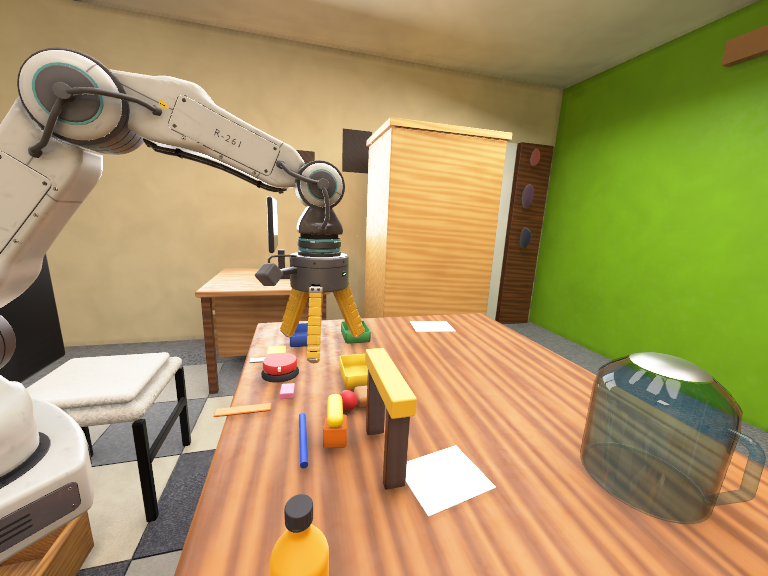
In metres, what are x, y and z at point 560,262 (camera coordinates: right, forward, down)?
(2.005, 3.605, -0.290)

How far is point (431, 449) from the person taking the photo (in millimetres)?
685

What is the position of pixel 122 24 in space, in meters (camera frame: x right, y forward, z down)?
(-2.009, 2.438, -2.024)

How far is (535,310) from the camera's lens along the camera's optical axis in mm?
3996

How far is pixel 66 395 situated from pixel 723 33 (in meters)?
4.269

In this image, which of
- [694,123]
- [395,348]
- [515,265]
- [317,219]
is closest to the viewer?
[317,219]

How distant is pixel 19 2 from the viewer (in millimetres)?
2267

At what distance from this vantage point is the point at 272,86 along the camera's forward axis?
2.789 metres

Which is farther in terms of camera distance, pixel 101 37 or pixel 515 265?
pixel 515 265

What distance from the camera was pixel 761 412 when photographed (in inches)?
81.18

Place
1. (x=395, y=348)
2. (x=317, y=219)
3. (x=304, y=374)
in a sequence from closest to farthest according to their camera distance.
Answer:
1. (x=317, y=219)
2. (x=304, y=374)
3. (x=395, y=348)

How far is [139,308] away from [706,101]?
15.980 ft

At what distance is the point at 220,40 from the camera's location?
103.12 inches

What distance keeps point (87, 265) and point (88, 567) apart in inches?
98.66

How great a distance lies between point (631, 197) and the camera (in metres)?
2.832

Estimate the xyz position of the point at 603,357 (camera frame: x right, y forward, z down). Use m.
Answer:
(2.135, 3.086, 0.676)

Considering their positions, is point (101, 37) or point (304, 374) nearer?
point (304, 374)

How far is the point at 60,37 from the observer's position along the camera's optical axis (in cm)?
236.3

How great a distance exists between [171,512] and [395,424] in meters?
1.377

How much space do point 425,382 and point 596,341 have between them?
3.011m

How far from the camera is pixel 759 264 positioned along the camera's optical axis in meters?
2.058

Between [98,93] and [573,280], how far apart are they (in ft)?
12.806

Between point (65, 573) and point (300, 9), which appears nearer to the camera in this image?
point (65, 573)
